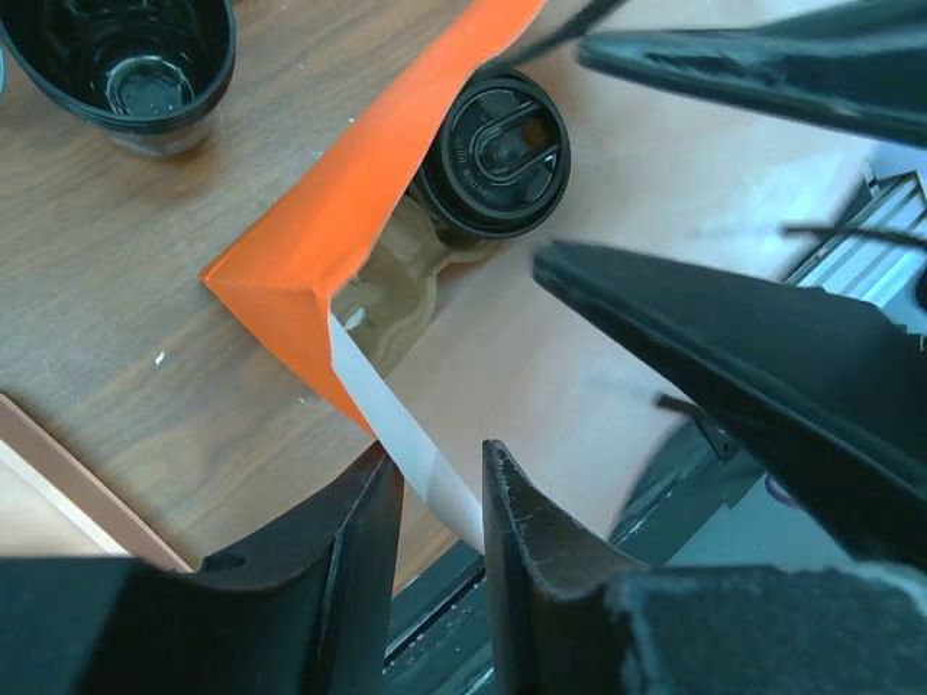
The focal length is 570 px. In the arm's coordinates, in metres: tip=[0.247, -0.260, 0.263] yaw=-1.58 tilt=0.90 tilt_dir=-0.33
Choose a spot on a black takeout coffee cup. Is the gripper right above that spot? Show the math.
Black takeout coffee cup: at (139, 68)
Where the gripper would land: (319, 386)
Error right in the picture ≈ -0.103 m
Error up in the picture ≈ 0.180 m
Picture right, in the arm's axes = (cos(yaw), sin(yaw)) = (cos(-1.58), sin(-1.58)) = (-0.009, -1.000)
Picture up, in the arm's axes = (-sin(yaw), cos(yaw)) = (1.000, -0.009)
Move = error right · picture right + error up · picture up = -0.103 · (-0.009, -1.000) + 0.180 · (1.000, -0.009) = (0.181, 0.101) m
Goal = tip + move = (0.247, -0.260) + (0.181, 0.101) = (0.428, -0.159) m
Distance to move = √(0.181² + 0.101²) = 0.207 m
Lined up (within 0.02 m)? 0.207 ≥ 0.02, so no
